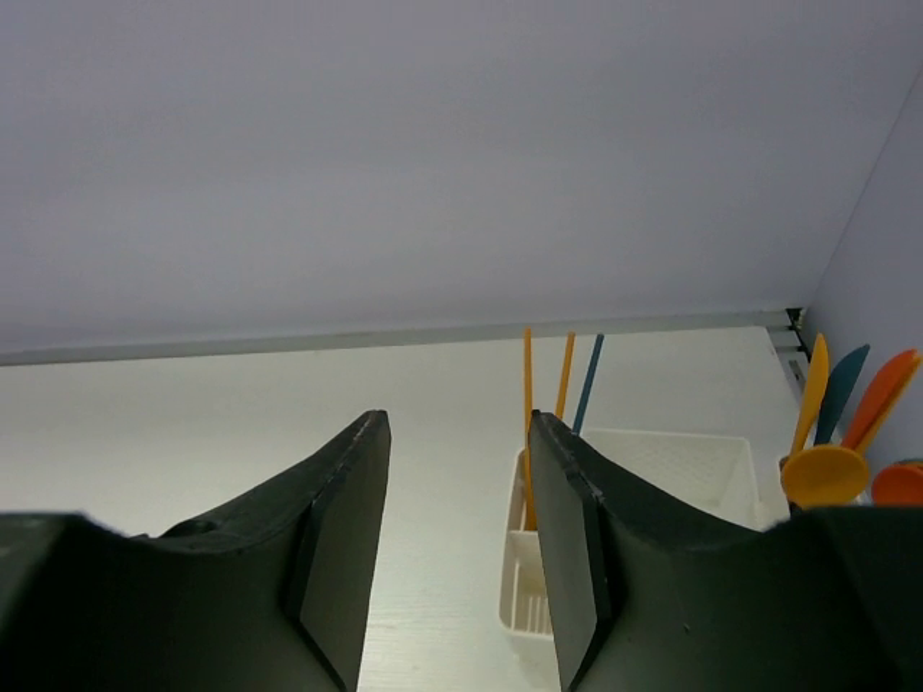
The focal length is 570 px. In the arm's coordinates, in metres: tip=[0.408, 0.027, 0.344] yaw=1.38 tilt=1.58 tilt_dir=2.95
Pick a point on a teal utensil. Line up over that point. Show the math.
Teal utensil: pixel (844, 375)
Where the gripper would land: (504, 636)
Offset right in the picture: about 0.210 m
Offset up in the picture: about 0.126 m
Picture right, in the arm's axes = (cos(yaw), sin(yaw)) = (cos(1.38), sin(1.38)) = (0.190, 0.982)
Picture up, in the arm's axes = (-sin(yaw), cos(yaw)) = (-0.982, 0.190)
Move = offset right * picture right + offset up * picture up = 0.210 * (0.190, 0.982) + 0.126 * (-0.982, 0.190) = (-0.084, 0.230) m
Target = tip + move = (0.408, 0.027) + (-0.084, 0.230) = (0.324, 0.257) m
Distance to move = sqrt((-0.084)^2 + 0.230^2) = 0.245 m
Already lined up (within 0.02 m)? 0.245 >= 0.02, so no
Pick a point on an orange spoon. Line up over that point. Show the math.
Orange spoon: pixel (889, 382)
Where the gripper would land: (504, 636)
Offset right in the picture: about 0.224 m
Offset up in the picture: about 0.111 m
Picture right, in the arm's axes = (cos(yaw), sin(yaw)) = (cos(1.38), sin(1.38)) = (0.190, 0.982)
Picture up, in the arm's axes = (-sin(yaw), cos(yaw)) = (-0.982, 0.190)
Move = offset right * picture right + offset up * picture up = 0.224 * (0.190, 0.982) + 0.111 * (-0.982, 0.190) = (-0.066, 0.241) m
Target = tip + move = (0.408, 0.027) + (-0.066, 0.241) = (0.342, 0.268) m
Distance to move = sqrt((-0.066)^2 + 0.241^2) = 0.250 m
Already lined up (within 0.02 m)? 0.250 >= 0.02, so no
